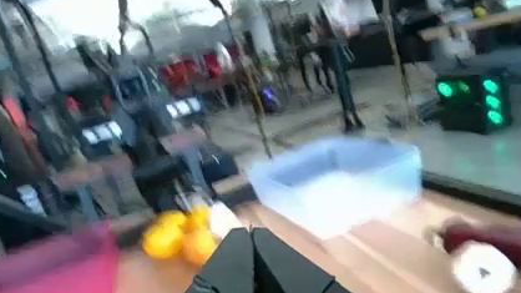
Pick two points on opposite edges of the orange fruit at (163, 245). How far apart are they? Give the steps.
Actual span ≈ 5.2 cm
Edges: (163, 225), (163, 258)
Apparent span = 258 − 225 = 33 px
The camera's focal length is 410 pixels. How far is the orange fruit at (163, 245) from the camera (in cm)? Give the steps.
Distance = focal length × actual span ÷ apparent span = 410 × 5.2 ÷ 33 = 64.6 cm
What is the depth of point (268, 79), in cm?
450.6
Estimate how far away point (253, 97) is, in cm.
450.9
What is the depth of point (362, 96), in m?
4.83
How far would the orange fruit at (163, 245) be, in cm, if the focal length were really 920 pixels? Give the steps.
Distance = focal length × actual span ÷ apparent span = 920 × 5.2 ÷ 33 = 145.0 cm
